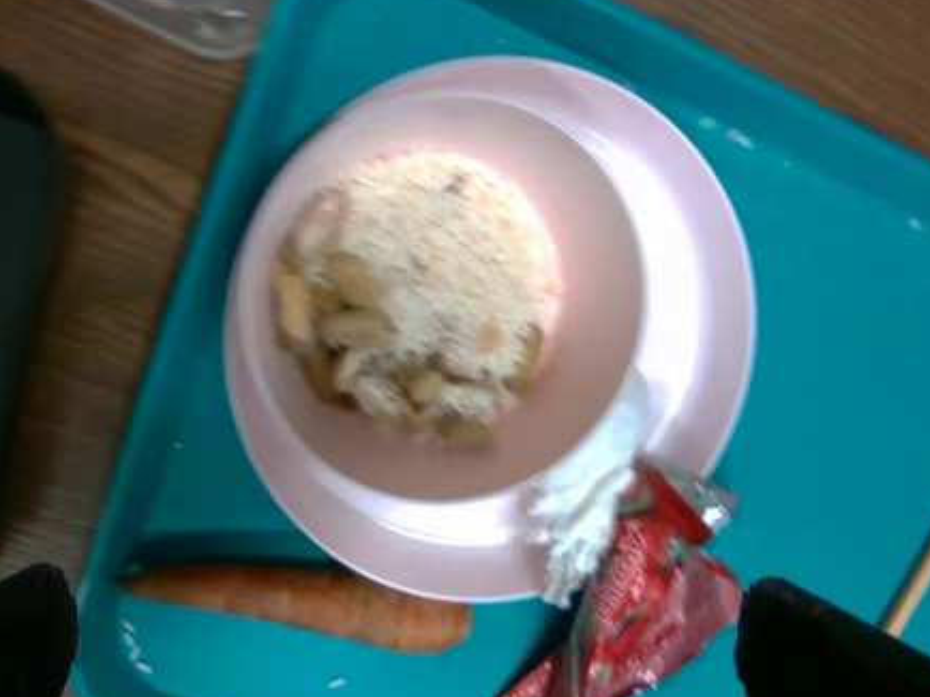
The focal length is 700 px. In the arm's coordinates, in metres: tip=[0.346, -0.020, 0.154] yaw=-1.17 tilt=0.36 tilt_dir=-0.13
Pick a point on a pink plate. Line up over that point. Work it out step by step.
Pink plate: pixel (695, 301)
Where the gripper would land: (329, 404)
Gap right in the image ~ 0.137 m
Gap up in the image ~ 0.031 m
Image right, in the arm's axes = (cos(yaw), sin(yaw)) = (cos(-1.17), sin(-1.17)) = (0.390, -0.921)
Image up, in the arm's axes = (-sin(yaw), cos(yaw)) = (0.921, 0.390)
Move = gap right * image right + gap up * image up = 0.137 * (0.390, -0.921) + 0.031 * (0.921, 0.390) = (0.082, -0.114) m
Target = tip + move = (0.346, -0.020) + (0.082, -0.114) = (0.428, -0.134) m
Length of the move = sqrt(0.082**2 + (-0.114)**2) = 0.140 m
Lined up before the move (within 0.02 m)? 0.140 >= 0.02, so no
